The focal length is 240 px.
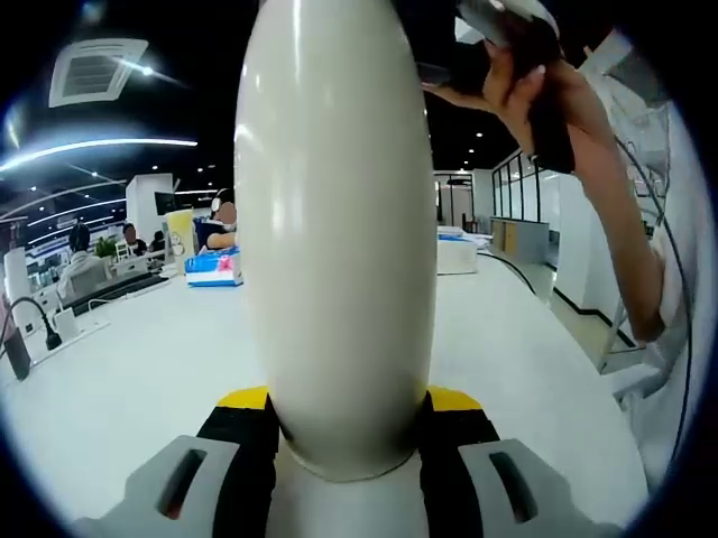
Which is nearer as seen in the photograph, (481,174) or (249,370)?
(249,370)

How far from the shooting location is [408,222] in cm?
6.3

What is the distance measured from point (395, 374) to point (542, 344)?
187 mm

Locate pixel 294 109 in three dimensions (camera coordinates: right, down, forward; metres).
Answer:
(-0.017, -0.045, 0.050)

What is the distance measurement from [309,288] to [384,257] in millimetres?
21

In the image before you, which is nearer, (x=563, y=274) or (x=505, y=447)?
(x=505, y=447)

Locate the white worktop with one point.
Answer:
[135, 370]

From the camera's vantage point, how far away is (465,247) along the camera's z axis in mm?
384

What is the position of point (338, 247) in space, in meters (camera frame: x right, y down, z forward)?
(-0.005, -0.007, 0.059)

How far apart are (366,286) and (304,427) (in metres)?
0.061

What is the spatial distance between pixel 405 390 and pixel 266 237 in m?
0.067

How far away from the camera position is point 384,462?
0.078 m

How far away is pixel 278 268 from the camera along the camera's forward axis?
62 mm

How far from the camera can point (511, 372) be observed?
0.463 ft

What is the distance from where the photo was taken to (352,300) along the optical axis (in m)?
0.062

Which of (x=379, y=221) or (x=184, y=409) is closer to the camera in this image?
(x=379, y=221)

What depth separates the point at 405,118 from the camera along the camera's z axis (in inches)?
2.21

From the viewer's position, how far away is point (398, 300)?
0.216ft
